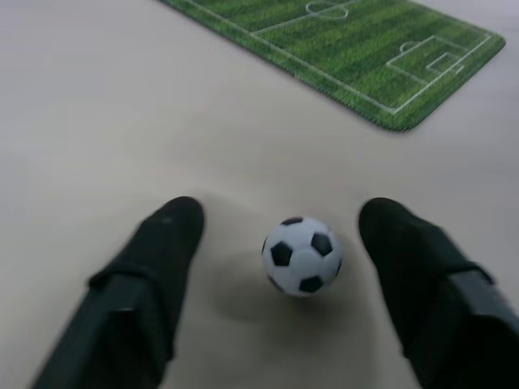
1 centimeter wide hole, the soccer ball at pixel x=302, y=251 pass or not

no

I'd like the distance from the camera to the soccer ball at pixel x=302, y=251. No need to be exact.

about 9 centimeters

